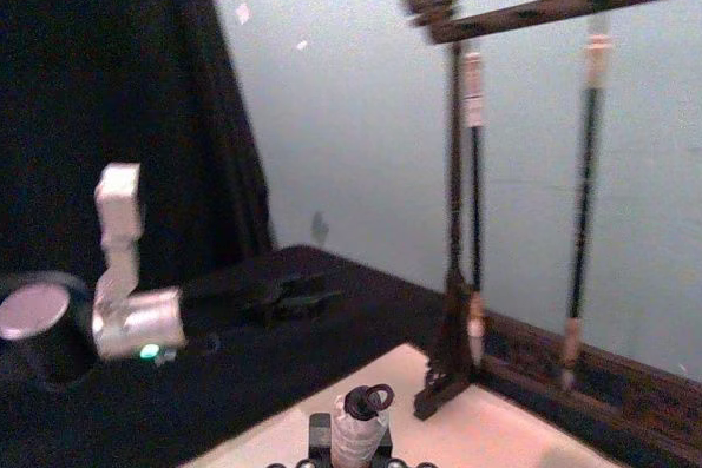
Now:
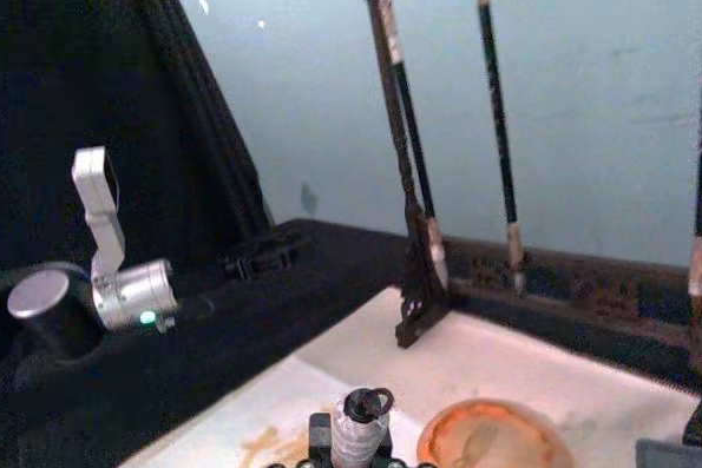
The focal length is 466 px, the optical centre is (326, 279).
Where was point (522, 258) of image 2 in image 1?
[577, 356]
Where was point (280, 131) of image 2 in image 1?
[301, 156]
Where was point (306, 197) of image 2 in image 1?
[317, 225]
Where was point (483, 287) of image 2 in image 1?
[521, 372]
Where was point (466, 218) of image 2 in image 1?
[492, 282]
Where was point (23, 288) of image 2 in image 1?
[15, 302]
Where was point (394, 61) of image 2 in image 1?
[470, 124]
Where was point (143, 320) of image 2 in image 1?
[144, 353]
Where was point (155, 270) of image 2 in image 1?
[166, 300]
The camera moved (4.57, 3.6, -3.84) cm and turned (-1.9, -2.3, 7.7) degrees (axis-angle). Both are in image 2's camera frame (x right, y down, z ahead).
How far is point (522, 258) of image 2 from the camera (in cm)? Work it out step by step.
Same point in image 1: (577, 356)
Lens distortion: small
With the camera's turn undone = (577, 356) rotated by (1.9, 2.3, -7.7) degrees = (608, 306)
Parallax in x = 608 − 522 = 86 px
Pixels from centre = 608 − 326 = 282 px
Depth = (focal length × move right − pixels from centre × move ahead) / parallax = (466 × 4.57 − 282 × (-3.84)) / 86 = (2129.62 − (-1082.88)) / 86 = 3212.5 / 86 = 37.4 cm
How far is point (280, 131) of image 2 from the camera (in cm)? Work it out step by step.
Same point in image 1: (301, 156)
Lens distortion: small
With the camera's turn undone = (301, 156) rotated by (1.9, 2.3, -7.7) degrees = (302, 143)
Parallax in x = 302 − 280 = 22 px
Pixels from centre = 302 − 326 = -24 px
Depth = (focal length × move right − pixels from centre × move ahead) / parallax = (466 × 4.57 − (-24) × (-3.84)) / 22 = (2129.62 − 92.16) / 22 = 2037.46 / 22 = 92.6 cm
